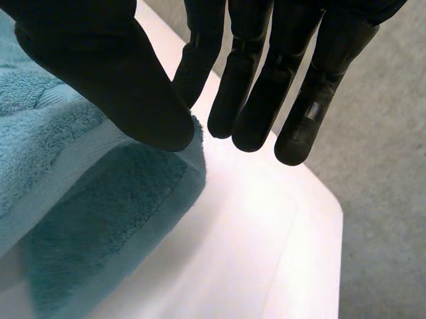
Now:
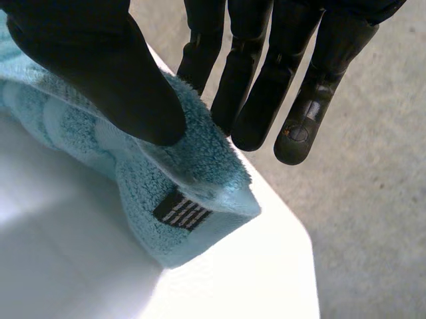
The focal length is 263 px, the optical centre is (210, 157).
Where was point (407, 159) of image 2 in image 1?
out of view
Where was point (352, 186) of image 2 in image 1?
[390, 155]
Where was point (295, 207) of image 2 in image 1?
[326, 178]
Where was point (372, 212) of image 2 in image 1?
[414, 182]
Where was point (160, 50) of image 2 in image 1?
[175, 24]
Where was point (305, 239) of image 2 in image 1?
[334, 212]
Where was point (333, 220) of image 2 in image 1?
[369, 191]
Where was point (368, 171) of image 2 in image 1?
[409, 137]
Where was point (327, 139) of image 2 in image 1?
[359, 105]
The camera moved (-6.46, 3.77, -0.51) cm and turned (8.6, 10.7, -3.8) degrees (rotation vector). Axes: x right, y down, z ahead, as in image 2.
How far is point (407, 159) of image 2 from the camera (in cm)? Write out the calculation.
Same point in image 1: out of view, so can't triangulate
Depth ≈ 59.2 cm
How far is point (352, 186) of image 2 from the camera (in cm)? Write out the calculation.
Same point in image 1: (390, 155)
Lens distortion: small
Corrected for the turn = (390, 155) rotated by (-8.6, -10.7, 3.8) degrees = (326, 202)
Shift in x = 326 − 352 = -26 px
Pixels from centre = 326 − 210 = 116 px
Depth = (focal length × move right − pixels from centre × move ahead) ÷ shift = (263 × (-6.46) − 116 × (-0.51)) ÷ (-26) = (-1698.98 − (-59.16)) ÷ (-26) = -1639.82 ÷ (-26) = 63.1 cm
